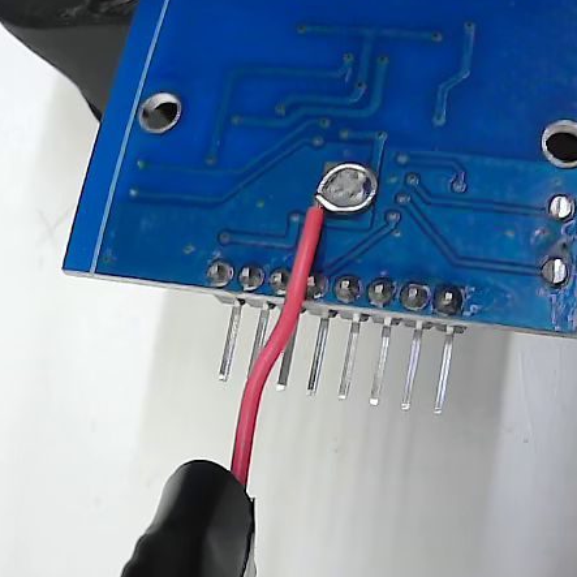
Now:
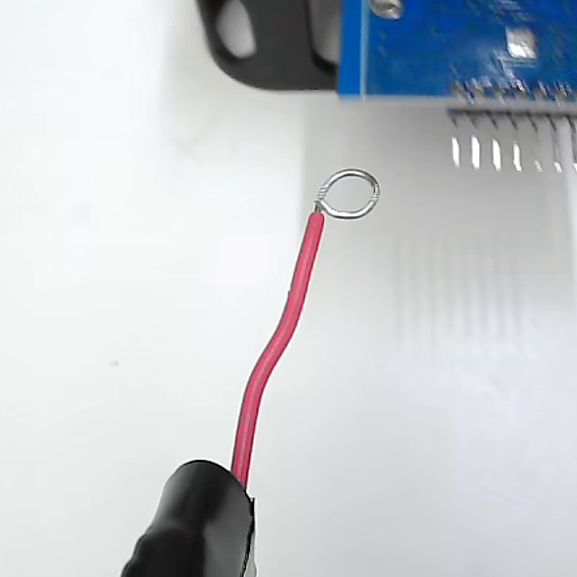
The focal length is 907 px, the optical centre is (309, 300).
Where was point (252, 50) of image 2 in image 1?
hidden
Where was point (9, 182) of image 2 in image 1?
out of view
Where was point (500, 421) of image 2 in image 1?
out of view
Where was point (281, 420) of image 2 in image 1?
out of view
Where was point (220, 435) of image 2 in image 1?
out of view
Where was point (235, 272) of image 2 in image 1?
[73, 402]
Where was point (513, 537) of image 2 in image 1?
out of view
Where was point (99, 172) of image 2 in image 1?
out of view
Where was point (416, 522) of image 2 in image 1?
out of view
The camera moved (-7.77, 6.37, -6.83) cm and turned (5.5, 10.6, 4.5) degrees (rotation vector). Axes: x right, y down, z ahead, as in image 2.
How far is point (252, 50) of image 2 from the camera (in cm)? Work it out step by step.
Match in image 1: hidden, so can't triangulate
Depth ≈ 29.3 cm
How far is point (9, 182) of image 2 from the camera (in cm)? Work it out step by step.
Match in image 1: out of view, so can't triangulate
Depth ≈ 30.3 cm
